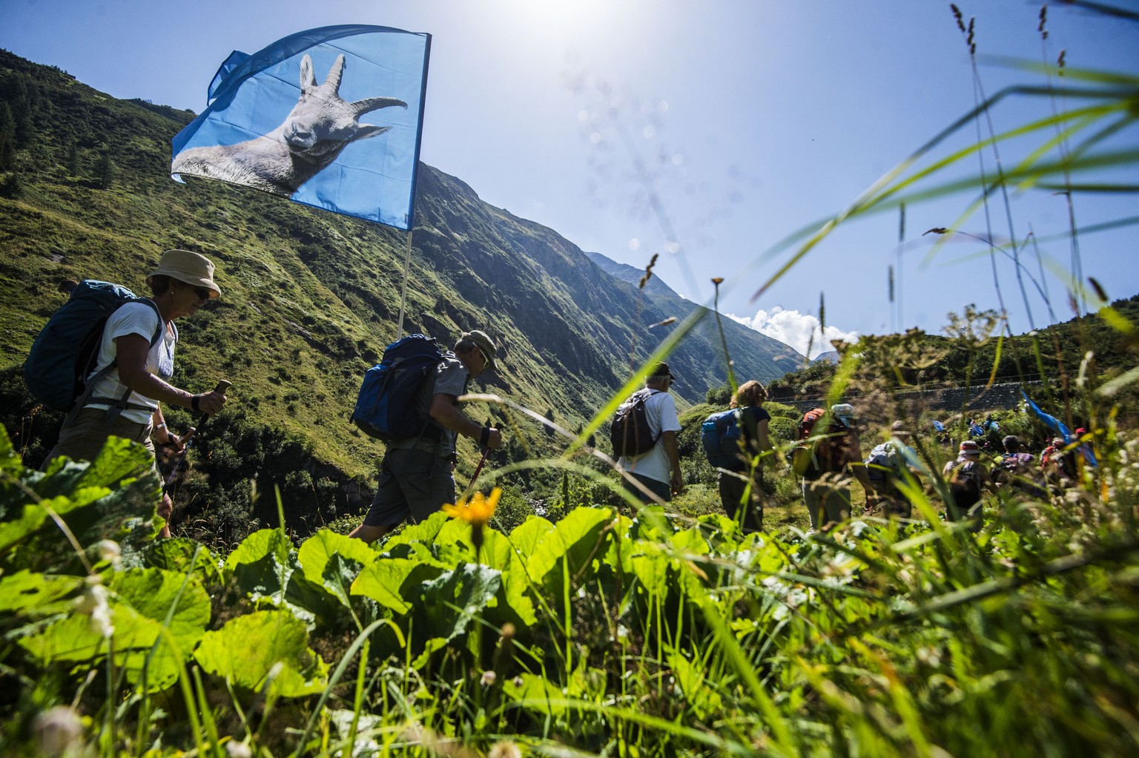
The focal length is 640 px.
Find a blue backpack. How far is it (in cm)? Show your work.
Location: (76, 344)
Opposite edges: (38, 400), (116, 284)
Size in pixels = sqrt((116 - 38)^2 + (400 - 284)^2) = 140 px
Real size: about 52.3 cm
Distance from the camera = focal length * real size / size in pixels = 640 * 52.3 / 140 = 239.1 cm
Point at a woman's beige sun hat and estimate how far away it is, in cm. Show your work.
Location: (187, 269)
Opposite edges: (159, 260), (220, 288)
Size in pixels = sqrt((220 - 159)^2 + (288 - 260)^2) = 67 px
Real size: about 27.8 cm
Distance from the camera = focal length * real size / size in pixels = 640 * 27.8 / 67 = 265.6 cm
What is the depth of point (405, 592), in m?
1.235
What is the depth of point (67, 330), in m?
2.408
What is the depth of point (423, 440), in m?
3.209
